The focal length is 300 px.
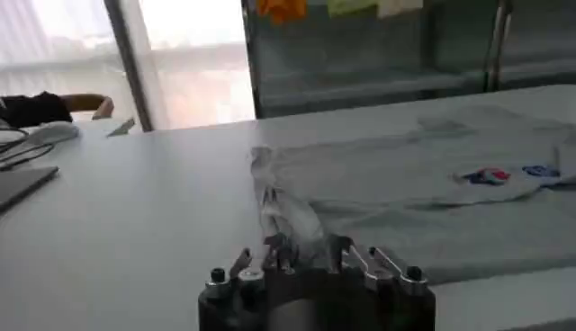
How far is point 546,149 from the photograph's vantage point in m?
0.42

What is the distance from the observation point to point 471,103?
0.68 meters

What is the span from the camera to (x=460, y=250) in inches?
9.57

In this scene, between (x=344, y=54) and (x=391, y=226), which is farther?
(x=344, y=54)

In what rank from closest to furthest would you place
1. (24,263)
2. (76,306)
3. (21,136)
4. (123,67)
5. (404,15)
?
(76,306)
(24,263)
(21,136)
(404,15)
(123,67)

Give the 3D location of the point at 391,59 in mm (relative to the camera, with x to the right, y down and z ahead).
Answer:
(551, -591, 1596)

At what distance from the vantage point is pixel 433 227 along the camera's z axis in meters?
0.27

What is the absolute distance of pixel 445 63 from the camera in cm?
149.6

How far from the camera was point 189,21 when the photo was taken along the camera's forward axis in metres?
1.61

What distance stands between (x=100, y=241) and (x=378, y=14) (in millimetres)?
1192

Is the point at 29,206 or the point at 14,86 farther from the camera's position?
the point at 14,86

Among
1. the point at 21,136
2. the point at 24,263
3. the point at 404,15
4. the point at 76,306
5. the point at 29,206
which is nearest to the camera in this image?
the point at 76,306

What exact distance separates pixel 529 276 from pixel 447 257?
2.44 inches

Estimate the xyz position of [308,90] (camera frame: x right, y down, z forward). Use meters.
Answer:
(0.084, -0.344, 1.295)

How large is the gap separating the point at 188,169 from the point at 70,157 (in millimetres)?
294

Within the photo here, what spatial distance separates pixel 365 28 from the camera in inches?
59.60

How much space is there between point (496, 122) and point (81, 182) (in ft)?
2.39

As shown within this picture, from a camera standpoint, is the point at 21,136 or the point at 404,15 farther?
the point at 404,15

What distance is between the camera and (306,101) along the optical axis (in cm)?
124.8

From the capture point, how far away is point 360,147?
489mm

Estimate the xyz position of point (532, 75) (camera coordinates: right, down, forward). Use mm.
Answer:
(1083, -419, 1310)

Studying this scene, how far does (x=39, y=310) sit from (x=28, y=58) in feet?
6.74

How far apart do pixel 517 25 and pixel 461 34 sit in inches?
20.95
